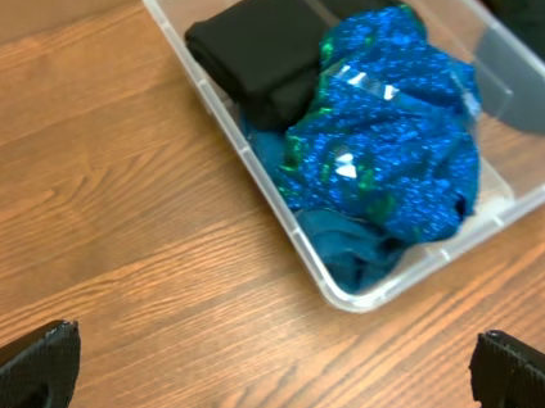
- viewer distance to the spot at pixel (226, 141): 49.5 centimetres.
- the bin at (348, 302) depth value: 28.4 centimetres.
- nearest pick (the spot at pixel (291, 158), the spot at pixel (436, 21)): The spot at pixel (291, 158).
- the spot at pixel (346, 262)-to-spot at pixel (201, 390) depth gap: 6.7 centimetres.
- the spot at pixel (156, 16) camera depth: 40.0 centimetres.
